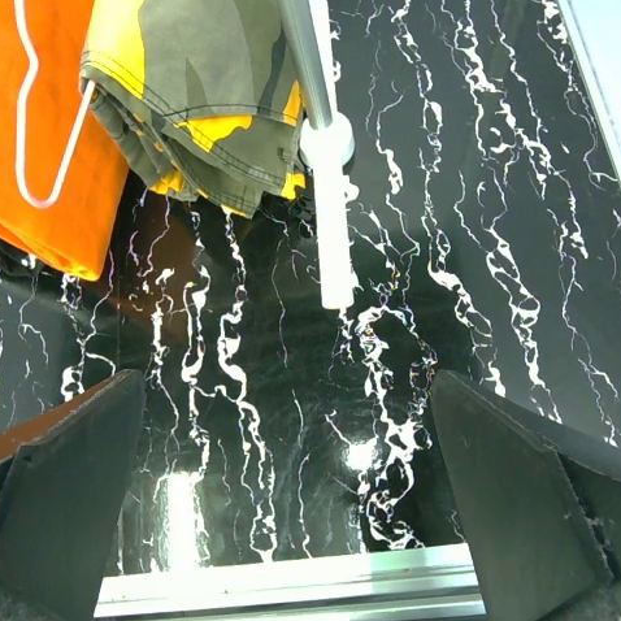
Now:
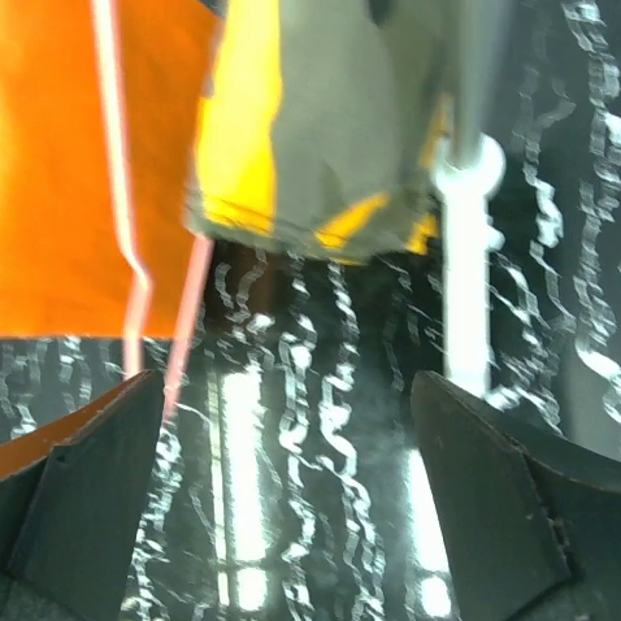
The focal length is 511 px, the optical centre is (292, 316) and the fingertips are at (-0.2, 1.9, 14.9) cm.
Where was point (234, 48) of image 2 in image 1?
out of view
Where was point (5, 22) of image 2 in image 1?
out of view
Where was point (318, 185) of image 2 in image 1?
[184, 78]
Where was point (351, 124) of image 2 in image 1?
[206, 36]
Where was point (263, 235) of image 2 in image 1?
[137, 96]
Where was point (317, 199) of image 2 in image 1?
[184, 90]
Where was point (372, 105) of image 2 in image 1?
[223, 30]
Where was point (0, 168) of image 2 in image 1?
out of view
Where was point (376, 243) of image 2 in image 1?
[251, 177]
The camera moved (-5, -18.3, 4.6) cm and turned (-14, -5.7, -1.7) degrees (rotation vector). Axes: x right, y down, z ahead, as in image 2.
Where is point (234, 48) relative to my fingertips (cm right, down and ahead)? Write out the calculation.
In image 1: out of view, so can't triangulate
Depth ≈ 21.2 cm
Right of the camera = (x − centre x) × depth ÷ focal length = (234 − 292) × 21.2 ÷ 511 = -2.4 cm
Down from the camera = (y − centre y) × depth ÷ focal length = (48 − 316) × 21.2 ÷ 511 = -11.1 cm
From the fingertips = (right, down, depth) − fingertips = (-2.4, -11.1, 21.2) − (-0.2, 1.9, 14.9) = (-2.2, -13.0, 6.3) cm
Between the fingers? no
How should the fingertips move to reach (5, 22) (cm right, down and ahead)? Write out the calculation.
In image 1: out of view, so can't triangulate
Depth ≈ 25.4 cm
Right of the camera ≈ -14.5 cm
Down from the camera ≈ -14.8 cm
From the fingertips = (right, down, depth) − fingertips = (-14.5, -14.8, 25.4) − (-0.2, 1.9, 14.9) = (-14.3, -16.7, 10.5) cm
Between the fingers? no
